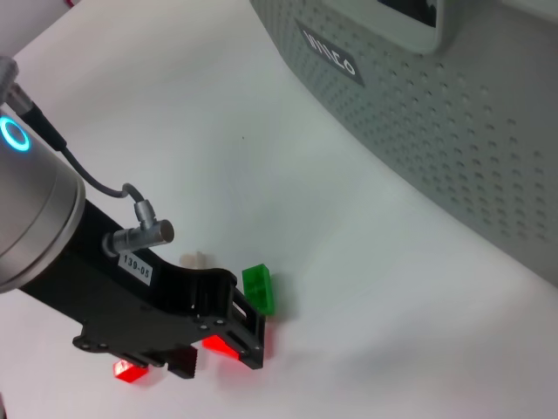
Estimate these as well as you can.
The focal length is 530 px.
The distance between the camera and the green block at (259, 288) comes out to 330mm.
Of the spot at pixel (398, 264) and the spot at pixel (26, 67), the one sitting further away is the spot at pixel (26, 67).
The straight-line distance between the green block at (259, 288) and the spot at pixel (398, 264) is 87mm.
Out of the spot at pixel (411, 26) and the spot at pixel (187, 306), the one further from the camera is the spot at pixel (187, 306).
The 3D distance between the spot at pixel (496, 246) and the spot at pixel (421, 225) comes to 48mm.
The z-distance from the camera to the spot at pixel (496, 246) is 280mm.
The estimated depth of the spot at pixel (359, 281) from the camera is 315mm.
The spot at pixel (421, 225) has a depth from the camera of 316mm.
